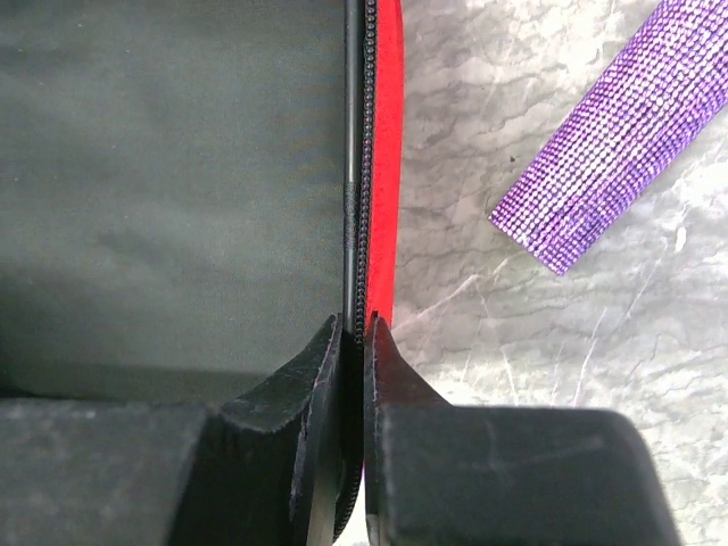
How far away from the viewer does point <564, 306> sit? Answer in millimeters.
190 mm
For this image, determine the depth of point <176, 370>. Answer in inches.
8.4 in
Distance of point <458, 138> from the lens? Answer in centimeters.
18.7 cm
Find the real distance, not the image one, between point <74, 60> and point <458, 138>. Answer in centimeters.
17.6 cm
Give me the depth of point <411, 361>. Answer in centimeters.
20.4 cm
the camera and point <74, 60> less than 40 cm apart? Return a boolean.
true
